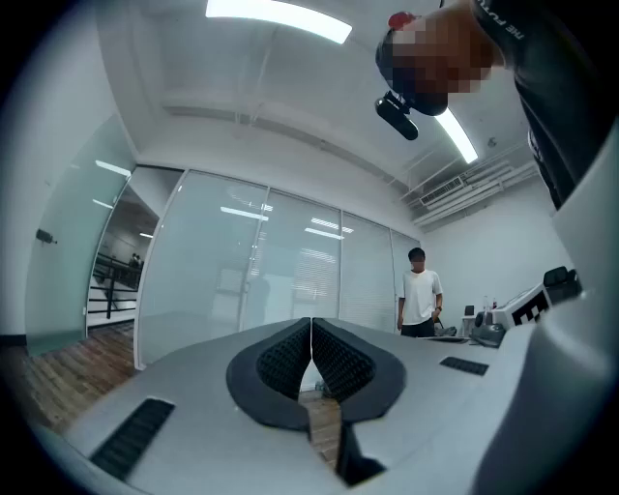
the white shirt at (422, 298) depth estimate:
1.41m
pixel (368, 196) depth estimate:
2.58m
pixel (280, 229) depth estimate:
1.72m
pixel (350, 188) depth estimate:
2.44m
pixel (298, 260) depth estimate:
1.70m
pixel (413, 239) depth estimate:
2.86m
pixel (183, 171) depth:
1.42m
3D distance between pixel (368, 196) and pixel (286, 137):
1.85m
